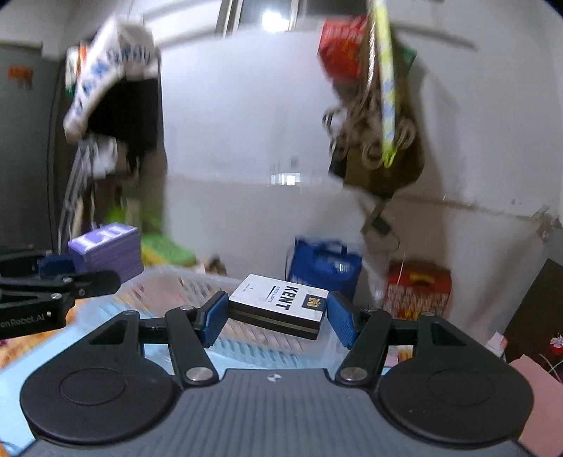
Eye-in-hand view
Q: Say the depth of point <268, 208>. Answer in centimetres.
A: Approx. 103.5 cm
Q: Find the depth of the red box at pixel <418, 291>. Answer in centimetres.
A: Approx. 86.3 cm
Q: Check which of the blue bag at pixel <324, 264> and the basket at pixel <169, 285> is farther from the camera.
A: The blue bag
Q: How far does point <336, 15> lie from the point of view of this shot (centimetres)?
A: Approx. 82.9 cm
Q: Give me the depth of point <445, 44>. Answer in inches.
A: Approx. 26.2 in
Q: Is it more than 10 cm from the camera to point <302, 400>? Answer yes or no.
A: No
